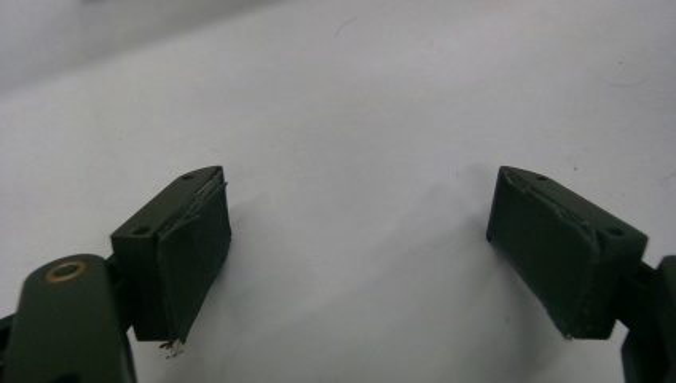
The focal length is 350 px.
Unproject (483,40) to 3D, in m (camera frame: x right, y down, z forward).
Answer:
(0.061, -0.063, 0.143)

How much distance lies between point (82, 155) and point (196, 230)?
76 millimetres

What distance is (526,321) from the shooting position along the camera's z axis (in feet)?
0.316

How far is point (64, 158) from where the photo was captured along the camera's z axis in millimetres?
118

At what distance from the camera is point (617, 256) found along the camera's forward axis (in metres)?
0.063

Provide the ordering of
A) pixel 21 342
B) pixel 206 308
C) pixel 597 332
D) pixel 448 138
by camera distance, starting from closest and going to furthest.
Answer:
pixel 21 342 < pixel 597 332 < pixel 206 308 < pixel 448 138

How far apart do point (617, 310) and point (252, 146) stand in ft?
0.351

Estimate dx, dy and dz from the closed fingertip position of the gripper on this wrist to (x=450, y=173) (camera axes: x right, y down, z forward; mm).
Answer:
(33, -2, 9)

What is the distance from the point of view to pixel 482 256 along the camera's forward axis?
0.104m

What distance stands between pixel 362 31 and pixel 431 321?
4.54 inches

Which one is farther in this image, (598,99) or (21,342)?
(598,99)

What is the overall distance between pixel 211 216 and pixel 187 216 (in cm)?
1.1

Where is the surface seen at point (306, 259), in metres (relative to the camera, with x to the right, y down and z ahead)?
(-0.009, 0.020, 0.104)

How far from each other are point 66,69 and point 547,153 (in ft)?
0.603

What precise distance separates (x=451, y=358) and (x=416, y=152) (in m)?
0.064

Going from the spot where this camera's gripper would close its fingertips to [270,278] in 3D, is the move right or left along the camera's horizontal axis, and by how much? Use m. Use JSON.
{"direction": "left", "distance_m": 0.025}

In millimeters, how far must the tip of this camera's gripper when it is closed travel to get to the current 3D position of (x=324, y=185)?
11

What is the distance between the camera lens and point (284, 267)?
10.2cm

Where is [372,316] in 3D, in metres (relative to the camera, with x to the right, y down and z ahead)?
(0.010, 0.035, 0.097)

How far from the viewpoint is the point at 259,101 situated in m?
0.129

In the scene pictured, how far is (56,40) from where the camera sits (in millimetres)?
141

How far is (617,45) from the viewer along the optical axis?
142mm

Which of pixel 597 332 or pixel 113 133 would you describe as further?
pixel 113 133

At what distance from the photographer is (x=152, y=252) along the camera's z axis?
60mm

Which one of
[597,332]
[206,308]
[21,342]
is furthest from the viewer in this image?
[206,308]

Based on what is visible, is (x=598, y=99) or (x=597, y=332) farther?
(x=598, y=99)

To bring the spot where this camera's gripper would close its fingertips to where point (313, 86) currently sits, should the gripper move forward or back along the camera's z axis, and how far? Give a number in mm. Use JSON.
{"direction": "forward", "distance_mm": 24}
